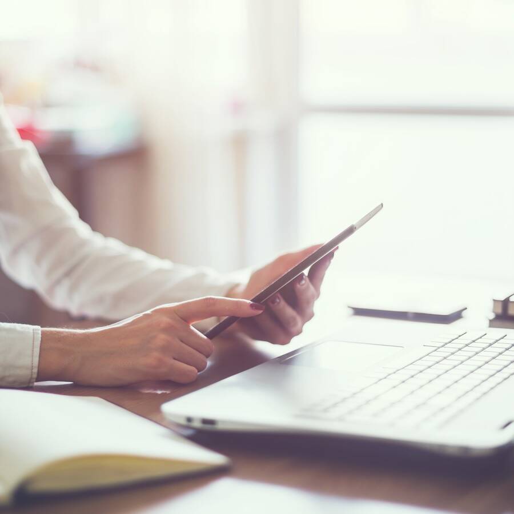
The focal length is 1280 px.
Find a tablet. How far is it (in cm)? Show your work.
Pixel: (294, 272)
Edges: (208, 337), (381, 207)
Apparent size = √((381 - 208)² + (337 - 207)²) = 216 px
Actual size ≈ 17.0 cm
Distance = focal length · actual size / apparent size = 1280 · 17.0 / 216 = 100.7 cm
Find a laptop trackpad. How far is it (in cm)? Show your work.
Pixel: (343, 356)
Edges: (280, 362), (404, 348)
Apparent size = √((404 - 280)² + (362 - 348)²) = 125 px
Actual size ≈ 9.8 cm
Distance = focal length · actual size / apparent size = 1280 · 9.8 / 125 = 100.4 cm
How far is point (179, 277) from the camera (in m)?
1.29
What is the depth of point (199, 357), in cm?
101.4
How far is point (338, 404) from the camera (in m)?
0.87
